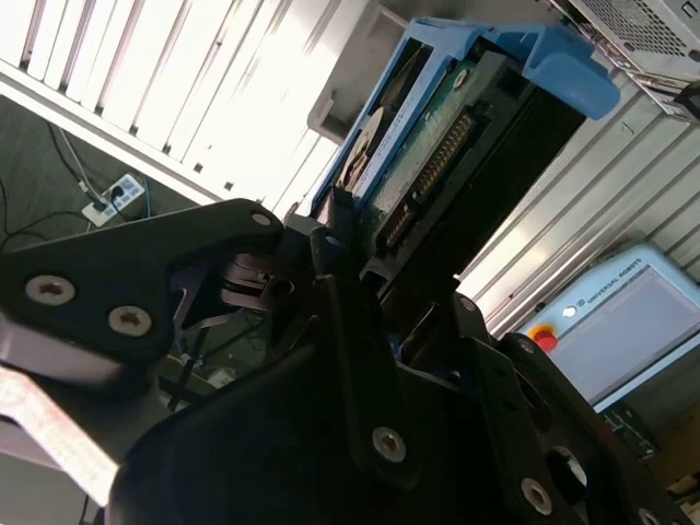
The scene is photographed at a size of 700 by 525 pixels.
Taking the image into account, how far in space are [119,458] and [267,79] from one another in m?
0.46

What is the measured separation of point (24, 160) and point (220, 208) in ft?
5.38

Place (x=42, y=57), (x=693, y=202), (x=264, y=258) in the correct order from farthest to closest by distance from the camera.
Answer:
(x=693, y=202) → (x=42, y=57) → (x=264, y=258)

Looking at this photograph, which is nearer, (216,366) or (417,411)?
(417,411)

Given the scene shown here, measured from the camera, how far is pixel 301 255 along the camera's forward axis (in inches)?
4.59

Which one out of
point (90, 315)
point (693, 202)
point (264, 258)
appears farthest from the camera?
point (693, 202)

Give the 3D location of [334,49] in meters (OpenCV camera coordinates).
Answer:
(-0.014, -0.218, 0.447)

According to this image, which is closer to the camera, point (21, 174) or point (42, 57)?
point (42, 57)

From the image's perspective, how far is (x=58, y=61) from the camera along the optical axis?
1.482 ft

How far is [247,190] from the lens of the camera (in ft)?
1.73

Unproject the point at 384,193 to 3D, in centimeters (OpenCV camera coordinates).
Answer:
(1.2, -2.2, 14.0)

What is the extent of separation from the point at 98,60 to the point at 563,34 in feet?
1.63

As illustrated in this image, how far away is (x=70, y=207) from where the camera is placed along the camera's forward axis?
4.748 ft

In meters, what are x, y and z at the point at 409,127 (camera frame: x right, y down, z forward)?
(0.020, -0.044, 0.144)

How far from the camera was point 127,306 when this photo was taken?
7.0cm

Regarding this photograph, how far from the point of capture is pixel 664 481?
1.93 metres

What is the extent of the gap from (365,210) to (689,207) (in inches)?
22.50

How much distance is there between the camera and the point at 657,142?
493mm

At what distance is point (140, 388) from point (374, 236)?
0.255 ft

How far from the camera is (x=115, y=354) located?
0.205 feet

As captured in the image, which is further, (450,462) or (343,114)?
(343,114)

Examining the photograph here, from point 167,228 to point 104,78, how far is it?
471 millimetres

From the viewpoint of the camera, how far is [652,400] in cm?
189.2
